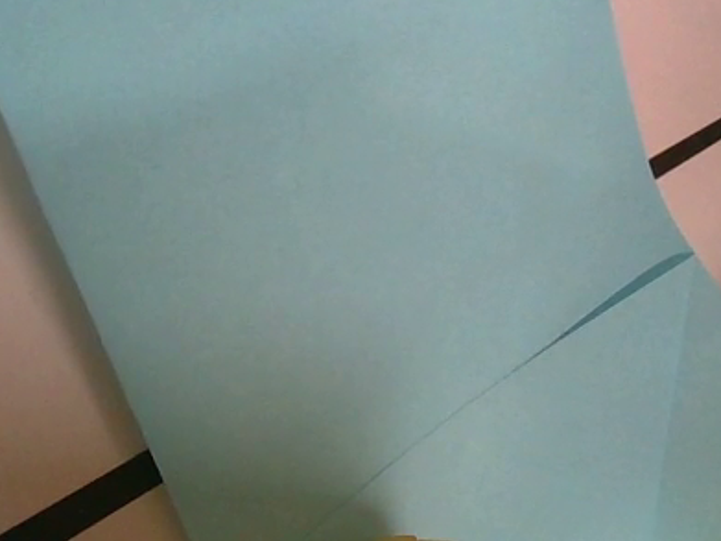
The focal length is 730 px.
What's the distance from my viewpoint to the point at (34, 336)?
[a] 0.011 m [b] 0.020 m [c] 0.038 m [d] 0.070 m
[d] 0.070 m
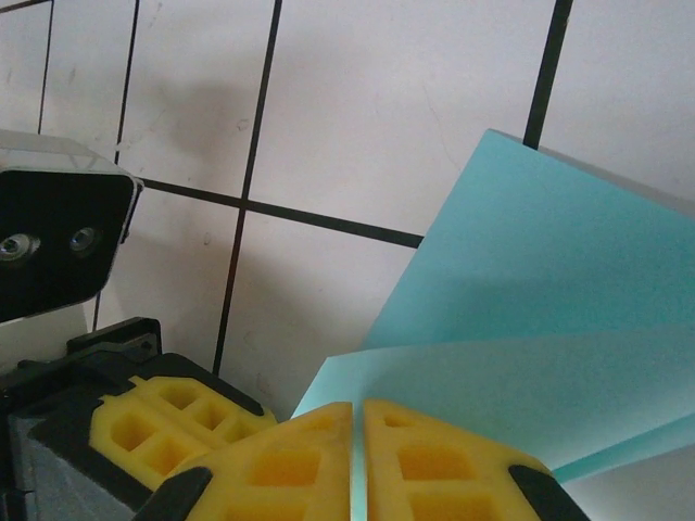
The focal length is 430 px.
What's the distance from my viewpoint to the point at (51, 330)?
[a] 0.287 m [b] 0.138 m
[b] 0.138 m
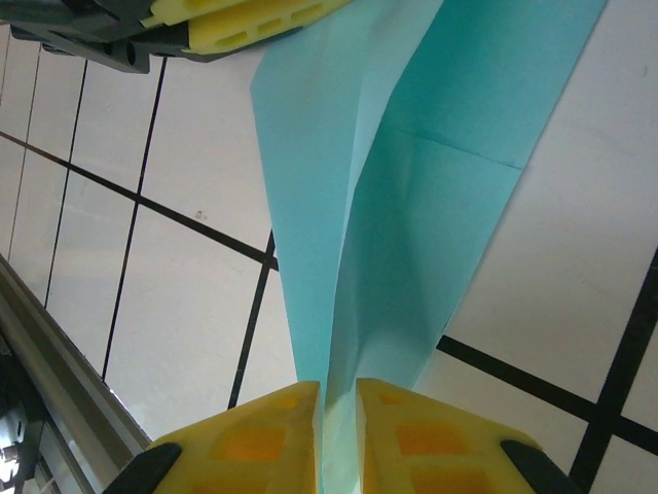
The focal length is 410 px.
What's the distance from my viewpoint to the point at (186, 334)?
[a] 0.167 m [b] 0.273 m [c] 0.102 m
[a] 0.167 m
